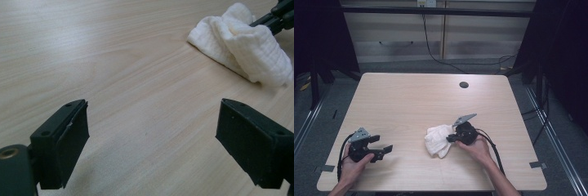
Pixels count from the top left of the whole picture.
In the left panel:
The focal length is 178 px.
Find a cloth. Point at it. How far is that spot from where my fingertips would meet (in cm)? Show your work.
Where the fingertips would meet: at (150, 109), depth ≈ 11.4 cm
Cloth: at (244, 45), depth ≈ 20.2 cm
Forward = object depth - fingertip depth = 20.2 - 11.4 = 8.8 cm
Right of the fingertips ≈ 11.5 cm
Down from the fingertips ≈ -6.8 cm
Total distance = √(forward² + right² + down²) = √(8.8² + 11.5² + (-6.8)²) = 16.0 cm
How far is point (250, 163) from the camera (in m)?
0.074
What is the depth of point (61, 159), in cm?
6.7
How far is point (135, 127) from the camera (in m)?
0.154
